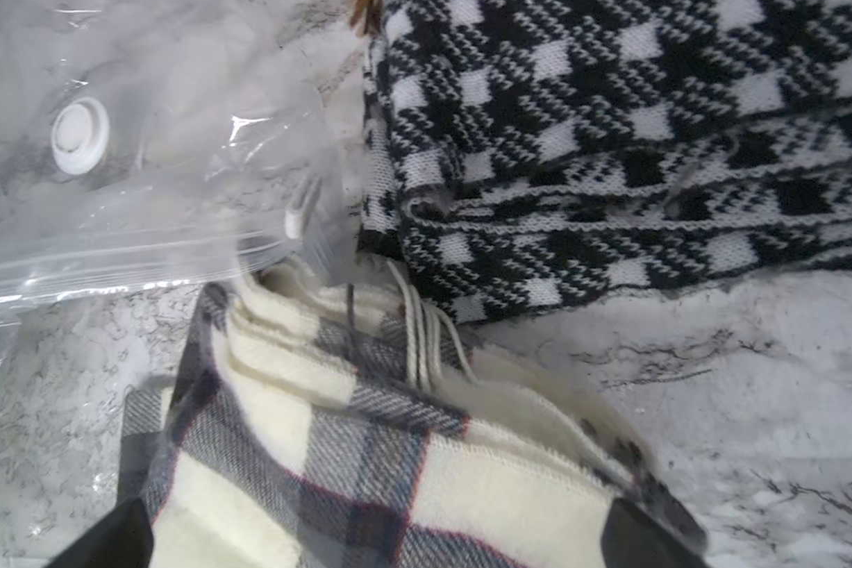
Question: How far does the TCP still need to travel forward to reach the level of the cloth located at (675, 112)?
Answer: approx. 0.164 metres

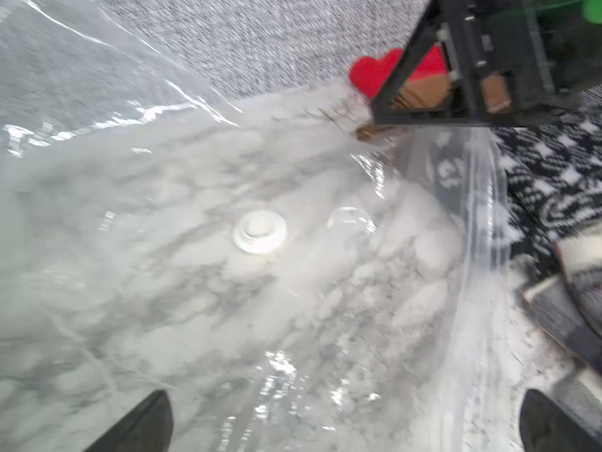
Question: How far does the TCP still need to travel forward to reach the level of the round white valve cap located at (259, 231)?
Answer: approx. 0.244 metres

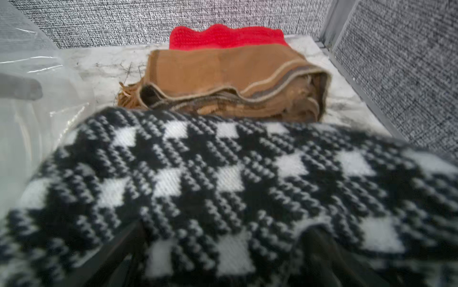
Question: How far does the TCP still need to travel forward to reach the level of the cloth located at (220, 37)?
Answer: approx. 0.302 metres

